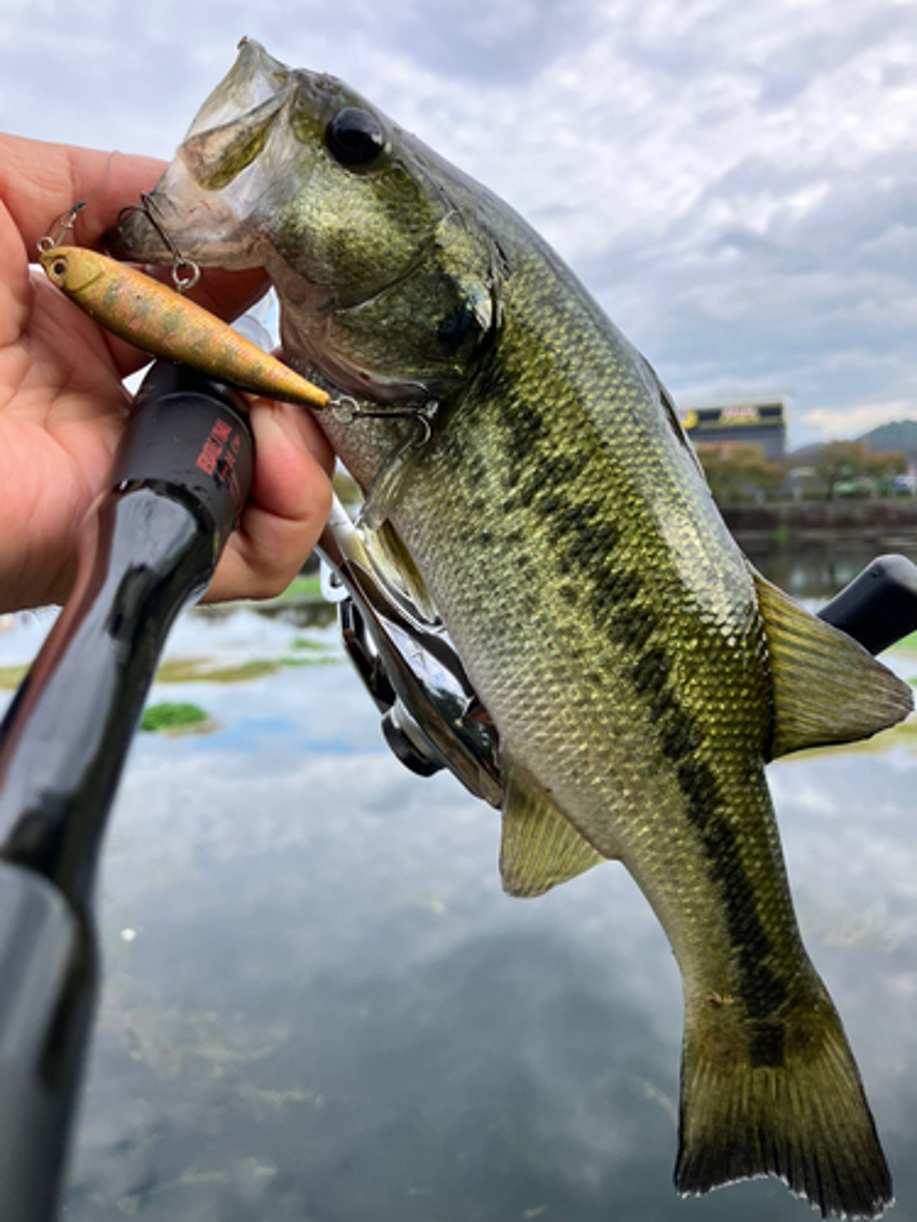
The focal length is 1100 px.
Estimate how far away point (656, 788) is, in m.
0.331
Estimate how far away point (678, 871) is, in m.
0.339
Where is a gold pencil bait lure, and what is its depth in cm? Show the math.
Pixel: (172, 326)
Edges: (40, 255), (326, 406)
Apparent span = √((326 − 40)² + (406 − 255)²) = 323 px
Actual span ≈ 8.0 cm
Depth = focal length × actual span ÷ apparent span = 1100 × 8.0 ÷ 323 = 27.2 cm
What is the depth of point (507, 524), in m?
0.317
